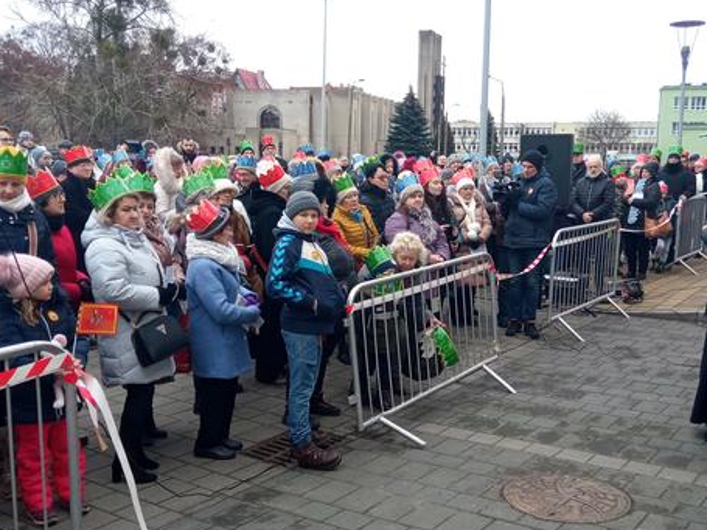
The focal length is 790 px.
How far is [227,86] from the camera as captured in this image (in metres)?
42.8

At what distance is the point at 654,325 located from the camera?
10.2m

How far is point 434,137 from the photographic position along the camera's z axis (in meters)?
55.1

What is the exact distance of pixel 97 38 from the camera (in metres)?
34.6

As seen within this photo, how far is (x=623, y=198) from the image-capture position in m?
14.0

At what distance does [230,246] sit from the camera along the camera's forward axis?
5711 millimetres

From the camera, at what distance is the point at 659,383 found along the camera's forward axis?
7.50 metres

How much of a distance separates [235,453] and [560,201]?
23.1 feet

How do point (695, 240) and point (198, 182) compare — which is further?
point (695, 240)

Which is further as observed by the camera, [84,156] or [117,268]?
[84,156]

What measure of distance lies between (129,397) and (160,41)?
32592 mm

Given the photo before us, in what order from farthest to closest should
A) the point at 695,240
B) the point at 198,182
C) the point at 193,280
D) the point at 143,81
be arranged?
the point at 143,81 > the point at 695,240 > the point at 198,182 > the point at 193,280

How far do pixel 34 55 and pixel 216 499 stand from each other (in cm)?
3514

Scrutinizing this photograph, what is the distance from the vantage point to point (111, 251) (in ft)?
16.9

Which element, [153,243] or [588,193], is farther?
[588,193]

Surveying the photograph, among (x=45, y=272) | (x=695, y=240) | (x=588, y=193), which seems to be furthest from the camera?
(x=695, y=240)

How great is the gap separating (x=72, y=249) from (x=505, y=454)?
357 centimetres

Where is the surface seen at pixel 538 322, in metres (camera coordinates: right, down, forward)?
(2.37, 0.74, 10.04)

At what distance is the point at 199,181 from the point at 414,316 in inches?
83.4

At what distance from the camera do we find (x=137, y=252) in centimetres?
529

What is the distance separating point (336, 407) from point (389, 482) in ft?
5.43

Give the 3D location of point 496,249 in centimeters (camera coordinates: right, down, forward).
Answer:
(189, -20, 1042)

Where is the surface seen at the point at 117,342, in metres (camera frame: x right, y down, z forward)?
(-1.50, 0.50, 5.14)
